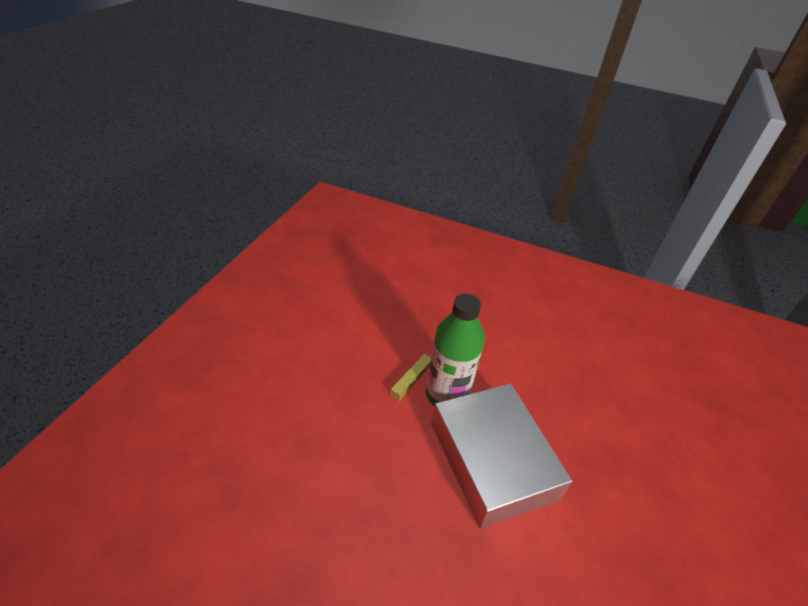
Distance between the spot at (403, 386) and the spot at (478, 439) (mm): 128
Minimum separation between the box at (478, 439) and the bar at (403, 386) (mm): 52
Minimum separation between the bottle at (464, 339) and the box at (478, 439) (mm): 9
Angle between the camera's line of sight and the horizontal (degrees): 43
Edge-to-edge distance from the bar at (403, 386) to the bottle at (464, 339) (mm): 13
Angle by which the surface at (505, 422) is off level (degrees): 0
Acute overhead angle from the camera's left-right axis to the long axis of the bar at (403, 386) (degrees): 55
